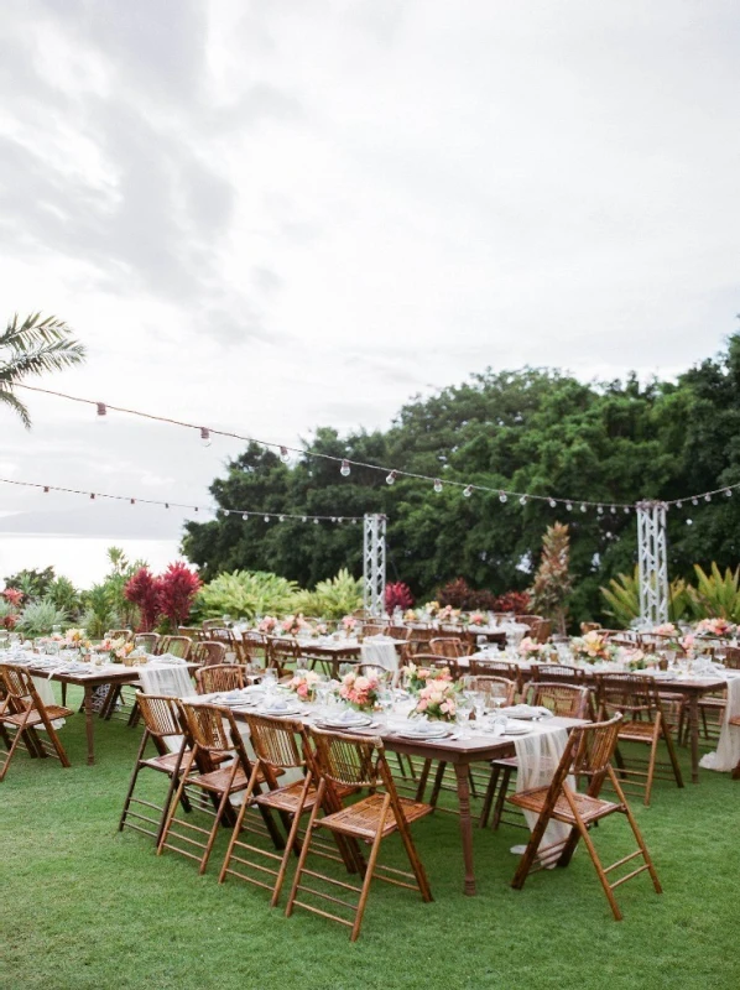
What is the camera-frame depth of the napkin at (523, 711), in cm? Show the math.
Edge pixels: (500, 709), (552, 715)
Real size across the line of sight ~ 29.2 cm
Size in pixels = sqrt((552 - 500)**2 + (715 - 709)**2) = 52 px
Focal length ~ 880 px
Depth = focal length * real size / size in pixels = 880 * 29.2 / 52 = 494.2 cm
